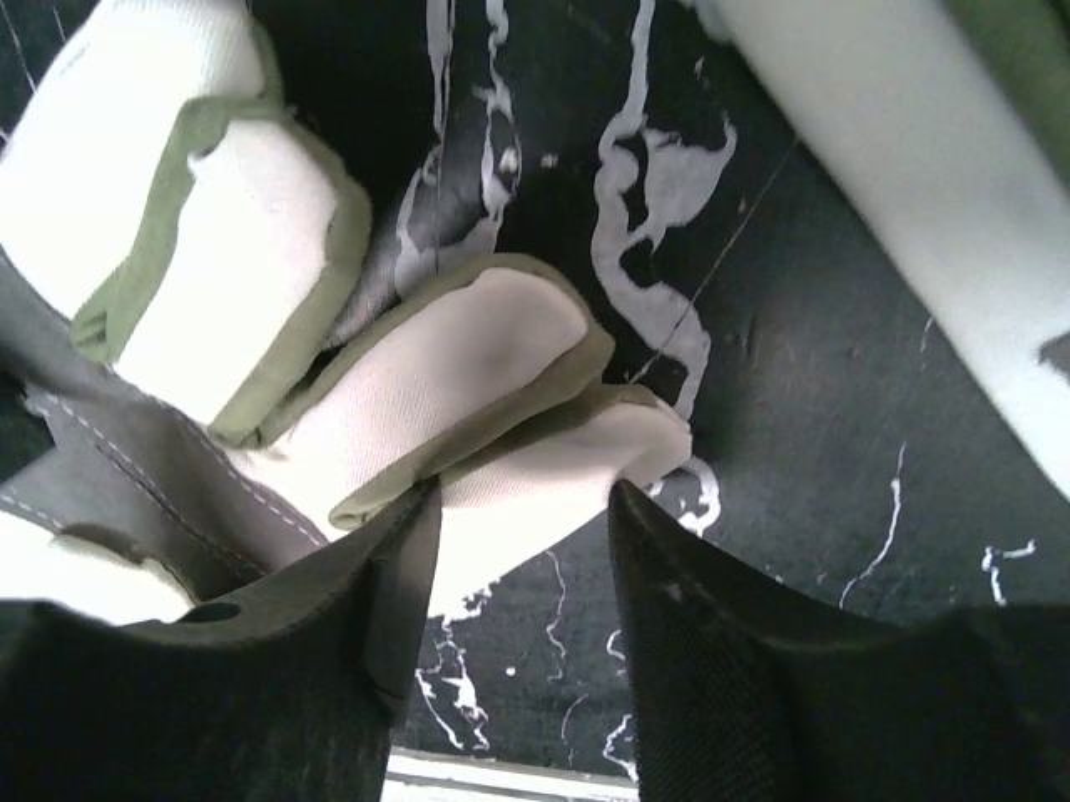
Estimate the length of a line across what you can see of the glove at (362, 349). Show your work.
Real size ≈ 12.7 cm
Opposite edges: (46, 77), (573, 531)
Size in the image = sqrt((573 - 46)^2 + (531 - 77)^2) = 696 px
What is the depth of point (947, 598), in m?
0.162
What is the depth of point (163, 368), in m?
0.122
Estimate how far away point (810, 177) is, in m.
0.113
